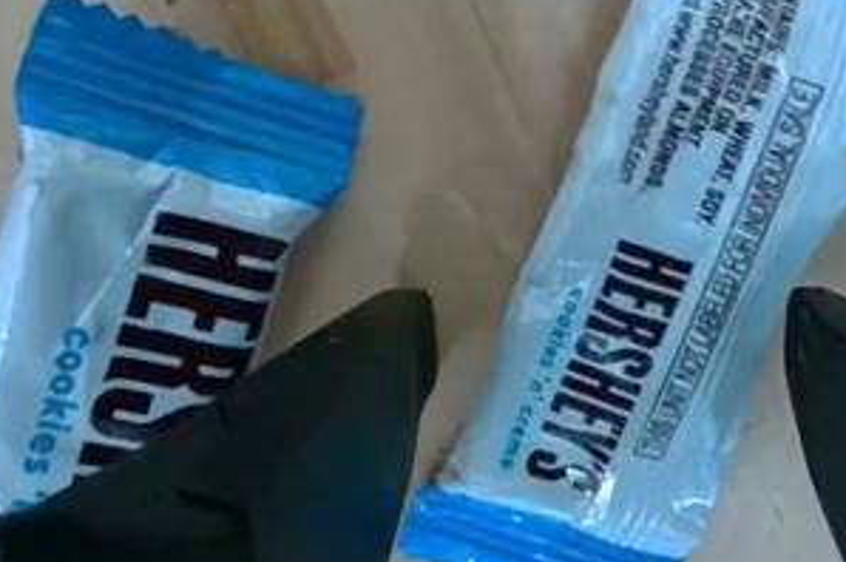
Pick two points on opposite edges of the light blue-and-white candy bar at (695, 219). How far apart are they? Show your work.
True span: about 2.7 cm
Endpoints: (568, 170), (809, 263)
Apparent span = sqrt((809 - 568)^2 + (263 - 170)^2) = 258 px
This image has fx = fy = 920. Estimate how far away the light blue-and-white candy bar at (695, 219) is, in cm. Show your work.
Distance = focal length * true span / apparent span = 920 * 2.7 / 258 = 9.6 cm
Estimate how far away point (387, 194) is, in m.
0.101
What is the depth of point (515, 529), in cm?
10.4
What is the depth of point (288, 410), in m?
0.073
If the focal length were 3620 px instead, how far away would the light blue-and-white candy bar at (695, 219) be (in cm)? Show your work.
Distance = focal length * true span / apparent span = 3620 * 2.7 / 258 = 37.9 cm
